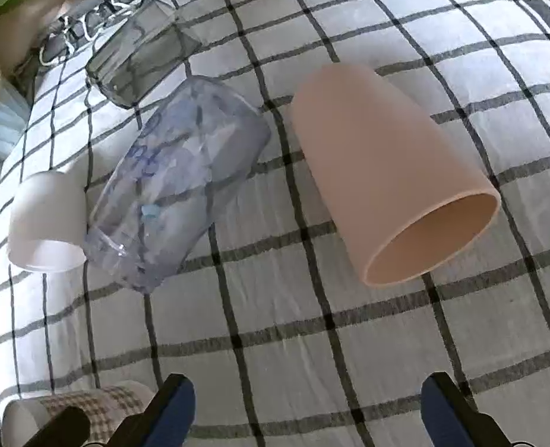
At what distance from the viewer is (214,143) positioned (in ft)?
0.62

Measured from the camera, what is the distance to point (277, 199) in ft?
0.75

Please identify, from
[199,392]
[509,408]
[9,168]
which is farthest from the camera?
[9,168]

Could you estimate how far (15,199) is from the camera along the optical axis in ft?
0.79

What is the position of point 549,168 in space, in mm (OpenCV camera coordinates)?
(165, -41, 178)

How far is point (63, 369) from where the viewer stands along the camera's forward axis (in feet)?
0.80

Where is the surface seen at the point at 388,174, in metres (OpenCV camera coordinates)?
(0.044, -0.020, 0.140)

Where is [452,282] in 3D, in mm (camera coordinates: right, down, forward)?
(94, 29, 176)

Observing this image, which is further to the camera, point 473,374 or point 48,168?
point 48,168

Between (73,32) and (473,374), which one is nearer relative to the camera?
(473,374)

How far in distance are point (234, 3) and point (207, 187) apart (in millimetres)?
249

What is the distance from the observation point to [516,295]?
161 millimetres

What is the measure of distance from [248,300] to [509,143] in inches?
7.44

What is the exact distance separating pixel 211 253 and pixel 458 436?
0.604ft

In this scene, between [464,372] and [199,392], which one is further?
[199,392]

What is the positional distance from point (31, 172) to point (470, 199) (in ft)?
1.39

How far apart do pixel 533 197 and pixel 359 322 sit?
0.420ft

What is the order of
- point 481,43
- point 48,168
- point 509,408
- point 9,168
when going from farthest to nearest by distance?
point 9,168, point 48,168, point 481,43, point 509,408

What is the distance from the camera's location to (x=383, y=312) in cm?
18.3

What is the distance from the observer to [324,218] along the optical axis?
8.39 inches

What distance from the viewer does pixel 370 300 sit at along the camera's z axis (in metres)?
0.19

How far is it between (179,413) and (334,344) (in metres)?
0.11

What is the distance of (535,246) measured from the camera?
166mm
